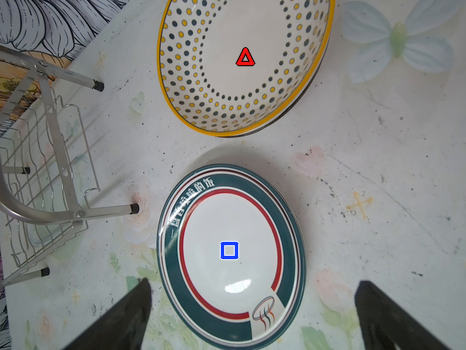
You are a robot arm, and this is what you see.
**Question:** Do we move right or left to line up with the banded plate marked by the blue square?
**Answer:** left

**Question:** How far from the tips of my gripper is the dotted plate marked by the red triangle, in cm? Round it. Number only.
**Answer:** 23

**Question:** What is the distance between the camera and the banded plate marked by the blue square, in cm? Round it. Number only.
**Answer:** 26

